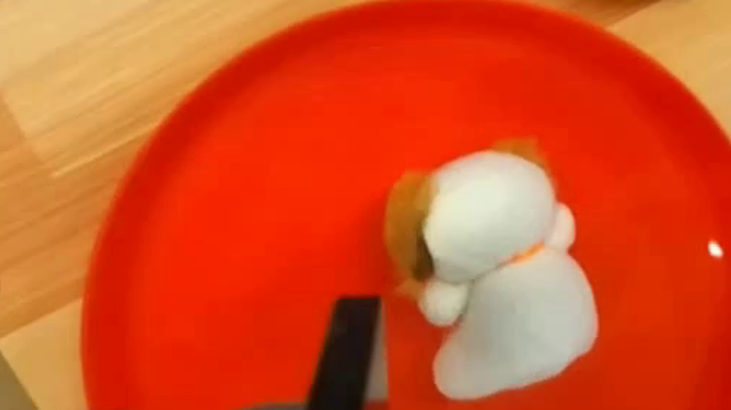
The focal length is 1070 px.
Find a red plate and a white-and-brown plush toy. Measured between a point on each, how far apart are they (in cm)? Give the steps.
Red plate: pixel (404, 80), depth ≈ 28.2 cm
White-and-brown plush toy: pixel (481, 226), depth ≈ 25.3 cm
Offset across the image ≈ 4.4 cm
Depth offset = 28.2 - 25.3 = 2.9 cm
Total distance = √(offset across the image² + depth offset²) = √(4.4² + 2.9²) = 5.3 cm
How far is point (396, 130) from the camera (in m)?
0.285
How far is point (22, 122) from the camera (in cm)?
28.1
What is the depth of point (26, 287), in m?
0.292
